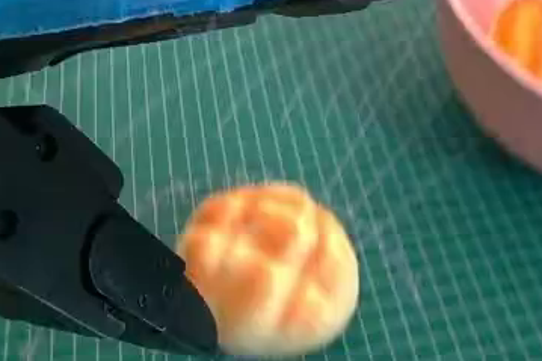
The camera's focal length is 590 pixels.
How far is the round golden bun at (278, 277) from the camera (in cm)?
24.0
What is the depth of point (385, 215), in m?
0.30
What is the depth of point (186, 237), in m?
0.24
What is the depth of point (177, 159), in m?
0.31
